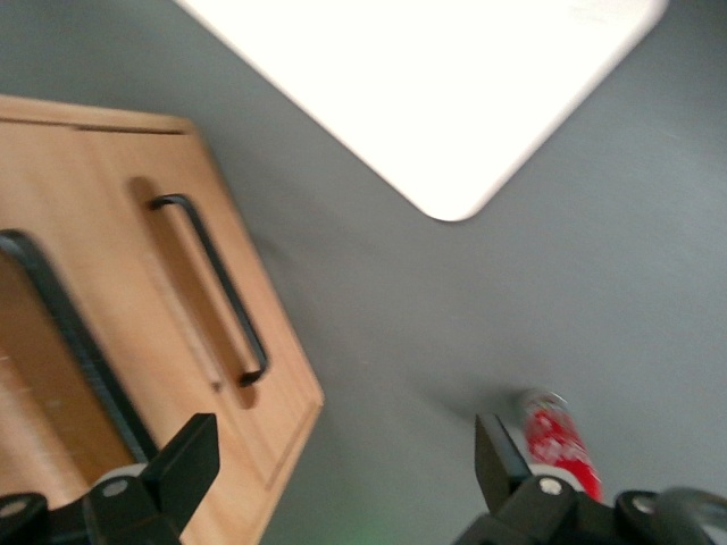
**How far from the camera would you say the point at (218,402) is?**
34.3 centimetres

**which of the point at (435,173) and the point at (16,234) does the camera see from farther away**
the point at (435,173)

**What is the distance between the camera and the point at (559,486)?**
9.3 centimetres

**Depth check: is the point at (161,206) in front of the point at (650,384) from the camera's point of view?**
yes

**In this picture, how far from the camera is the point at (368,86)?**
41.5 centimetres

